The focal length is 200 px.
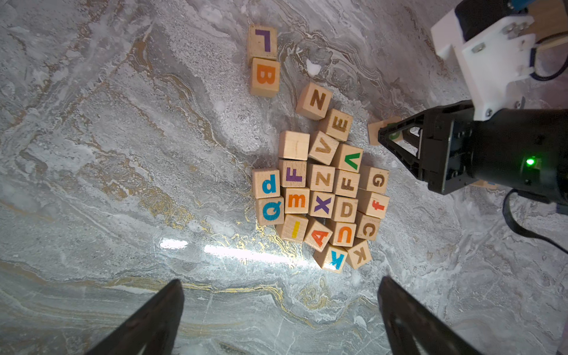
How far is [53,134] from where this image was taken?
199mm

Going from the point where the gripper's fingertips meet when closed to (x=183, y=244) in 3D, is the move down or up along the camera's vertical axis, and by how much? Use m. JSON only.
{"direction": "down", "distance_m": 0.028}

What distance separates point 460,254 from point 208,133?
0.455 metres

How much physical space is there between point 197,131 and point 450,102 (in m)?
0.378

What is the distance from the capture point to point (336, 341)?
307 millimetres

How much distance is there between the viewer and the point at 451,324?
0.365 metres

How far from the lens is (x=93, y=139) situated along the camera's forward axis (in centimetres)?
20.8

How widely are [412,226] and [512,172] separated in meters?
0.201

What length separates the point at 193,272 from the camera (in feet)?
0.806

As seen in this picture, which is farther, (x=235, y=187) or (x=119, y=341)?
(x=235, y=187)

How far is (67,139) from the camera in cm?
20.2

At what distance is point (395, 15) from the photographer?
27.6cm

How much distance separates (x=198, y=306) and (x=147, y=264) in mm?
79

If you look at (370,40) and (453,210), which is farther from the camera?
(453,210)

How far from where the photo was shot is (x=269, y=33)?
210 mm

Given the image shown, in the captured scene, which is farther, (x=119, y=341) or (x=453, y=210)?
(x=453, y=210)

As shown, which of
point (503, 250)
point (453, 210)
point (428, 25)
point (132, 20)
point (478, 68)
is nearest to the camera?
point (478, 68)

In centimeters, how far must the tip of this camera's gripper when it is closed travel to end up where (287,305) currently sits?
22.3

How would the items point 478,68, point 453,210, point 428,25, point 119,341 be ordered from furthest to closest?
1. point 453,210
2. point 428,25
3. point 478,68
4. point 119,341

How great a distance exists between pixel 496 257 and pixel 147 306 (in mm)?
556

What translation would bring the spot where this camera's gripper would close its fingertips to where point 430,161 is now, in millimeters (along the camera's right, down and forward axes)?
(129, -61, 77)

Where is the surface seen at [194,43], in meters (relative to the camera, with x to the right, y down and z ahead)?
(-0.097, -0.136, 0.220)

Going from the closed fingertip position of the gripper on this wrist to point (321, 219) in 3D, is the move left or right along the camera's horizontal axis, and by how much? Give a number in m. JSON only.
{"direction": "right", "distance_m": 0.053}

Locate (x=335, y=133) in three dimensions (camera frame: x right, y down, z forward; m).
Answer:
(0.065, -0.046, 0.239)

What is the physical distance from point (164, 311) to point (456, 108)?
0.248 m

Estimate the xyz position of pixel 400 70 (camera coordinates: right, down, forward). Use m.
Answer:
(0.171, -0.140, 0.286)

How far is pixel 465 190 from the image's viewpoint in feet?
1.114
